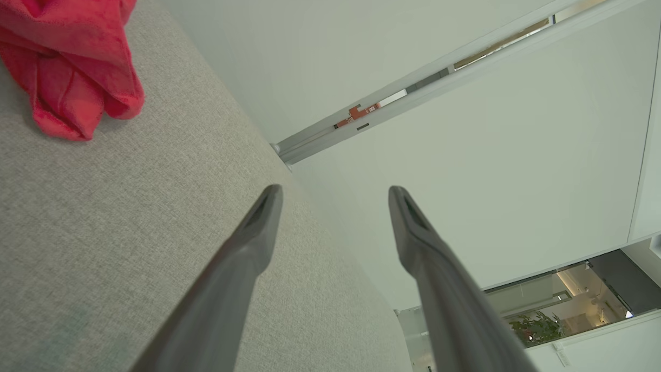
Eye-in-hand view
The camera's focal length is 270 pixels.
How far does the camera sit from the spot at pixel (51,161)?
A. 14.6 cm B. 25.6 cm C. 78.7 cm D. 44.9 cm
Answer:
A
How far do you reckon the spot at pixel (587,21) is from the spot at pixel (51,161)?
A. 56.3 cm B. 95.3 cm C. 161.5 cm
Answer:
B
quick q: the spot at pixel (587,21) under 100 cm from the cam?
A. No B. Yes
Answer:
B
